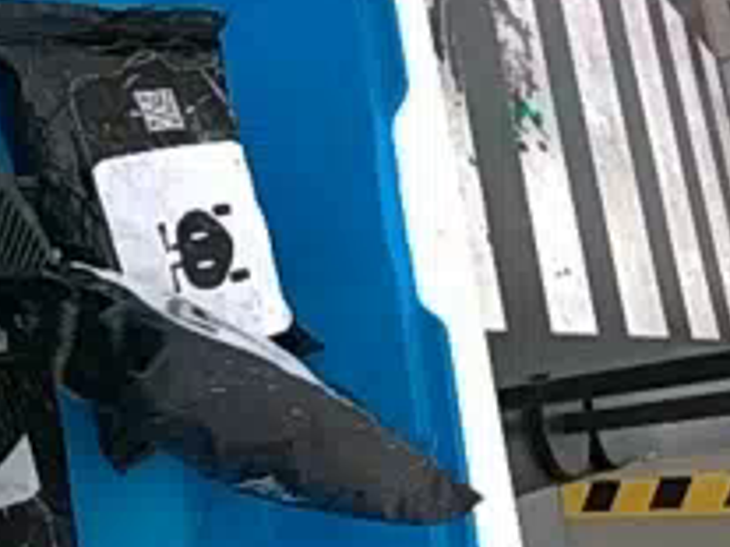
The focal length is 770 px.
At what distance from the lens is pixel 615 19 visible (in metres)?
3.969

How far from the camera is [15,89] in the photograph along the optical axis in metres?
0.220

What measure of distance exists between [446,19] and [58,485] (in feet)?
7.593

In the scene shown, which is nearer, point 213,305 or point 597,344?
point 213,305

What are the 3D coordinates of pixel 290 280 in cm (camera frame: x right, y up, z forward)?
(-2.9, -0.3, 29.1)

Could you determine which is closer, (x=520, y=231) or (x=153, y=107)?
(x=153, y=107)

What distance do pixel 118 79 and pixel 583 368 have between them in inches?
98.72

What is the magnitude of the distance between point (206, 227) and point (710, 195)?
5000 millimetres

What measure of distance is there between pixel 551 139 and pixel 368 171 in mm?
2675

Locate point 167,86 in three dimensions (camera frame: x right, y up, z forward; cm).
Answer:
(-6.4, 6.0, 24.3)

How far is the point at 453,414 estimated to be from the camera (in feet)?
0.878

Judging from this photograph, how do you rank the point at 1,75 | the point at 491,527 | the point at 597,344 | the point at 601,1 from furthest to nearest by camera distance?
the point at 601,1
the point at 597,344
the point at 491,527
the point at 1,75

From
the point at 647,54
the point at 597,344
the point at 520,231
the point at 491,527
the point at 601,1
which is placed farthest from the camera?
the point at 647,54

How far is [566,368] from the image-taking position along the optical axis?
96.87 inches

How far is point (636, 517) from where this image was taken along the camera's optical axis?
6.733 ft

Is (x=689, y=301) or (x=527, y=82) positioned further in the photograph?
(x=689, y=301)

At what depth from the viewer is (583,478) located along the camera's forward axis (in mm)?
2286

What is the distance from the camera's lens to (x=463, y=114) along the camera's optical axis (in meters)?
2.286

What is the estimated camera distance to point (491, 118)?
245.8 cm

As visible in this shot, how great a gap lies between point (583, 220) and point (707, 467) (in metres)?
1.083

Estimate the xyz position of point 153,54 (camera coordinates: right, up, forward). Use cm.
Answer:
(-6.8, 7.0, 24.4)

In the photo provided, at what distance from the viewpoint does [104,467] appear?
236 millimetres

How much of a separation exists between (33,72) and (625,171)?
3.535m
